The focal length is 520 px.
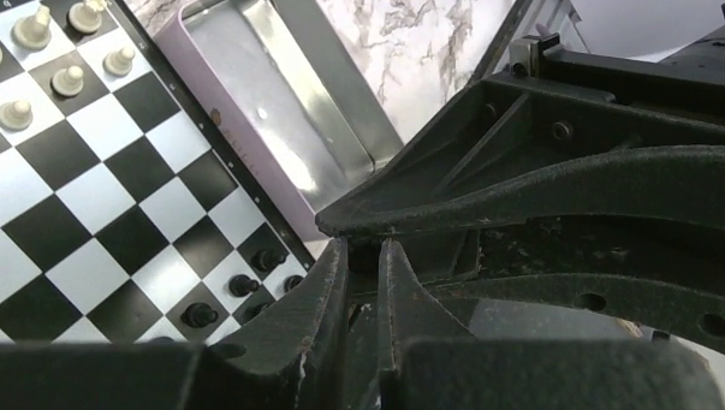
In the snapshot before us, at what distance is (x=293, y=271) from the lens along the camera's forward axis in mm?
396

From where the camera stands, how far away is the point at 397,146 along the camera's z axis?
0.449m

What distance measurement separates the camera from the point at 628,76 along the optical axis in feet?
0.499

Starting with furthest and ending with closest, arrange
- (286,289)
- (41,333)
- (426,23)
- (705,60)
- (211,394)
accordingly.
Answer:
(426,23) > (286,289) > (41,333) > (705,60) > (211,394)

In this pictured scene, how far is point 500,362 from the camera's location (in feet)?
0.109

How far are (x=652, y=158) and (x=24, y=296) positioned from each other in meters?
0.306

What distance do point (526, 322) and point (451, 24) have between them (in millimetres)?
349

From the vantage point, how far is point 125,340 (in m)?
0.317

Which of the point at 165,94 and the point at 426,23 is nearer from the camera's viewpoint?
the point at 165,94

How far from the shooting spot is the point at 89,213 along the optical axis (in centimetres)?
31.3

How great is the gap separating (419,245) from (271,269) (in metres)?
0.238

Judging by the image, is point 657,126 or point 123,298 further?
point 123,298

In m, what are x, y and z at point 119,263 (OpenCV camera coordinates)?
(-0.144, 0.035, 0.320)

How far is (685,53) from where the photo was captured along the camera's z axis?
18.3cm

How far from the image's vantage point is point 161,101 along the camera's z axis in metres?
0.348

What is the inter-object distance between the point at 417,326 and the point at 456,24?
0.568 m

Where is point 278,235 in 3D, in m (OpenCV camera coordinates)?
(-0.062, 0.022, 0.392)

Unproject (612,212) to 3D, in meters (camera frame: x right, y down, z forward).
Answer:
(0.066, 0.002, 0.134)

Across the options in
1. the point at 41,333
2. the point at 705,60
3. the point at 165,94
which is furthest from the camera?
the point at 165,94

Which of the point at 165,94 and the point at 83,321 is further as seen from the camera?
the point at 165,94

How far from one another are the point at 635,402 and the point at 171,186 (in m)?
0.345

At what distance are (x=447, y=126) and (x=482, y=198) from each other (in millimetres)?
42

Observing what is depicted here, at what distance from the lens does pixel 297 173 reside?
424 mm
